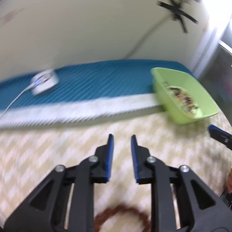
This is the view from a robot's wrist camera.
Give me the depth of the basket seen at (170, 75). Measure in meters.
Depth: 0.278 meters.

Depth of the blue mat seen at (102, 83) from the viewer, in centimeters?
About 25.5 centimeters from the camera.

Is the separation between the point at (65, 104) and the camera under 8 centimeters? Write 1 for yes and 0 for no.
0

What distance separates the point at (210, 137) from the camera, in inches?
I'd say 8.0 inches.

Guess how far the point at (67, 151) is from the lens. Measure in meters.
About 0.152 meters.

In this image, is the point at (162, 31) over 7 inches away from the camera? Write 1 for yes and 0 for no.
1

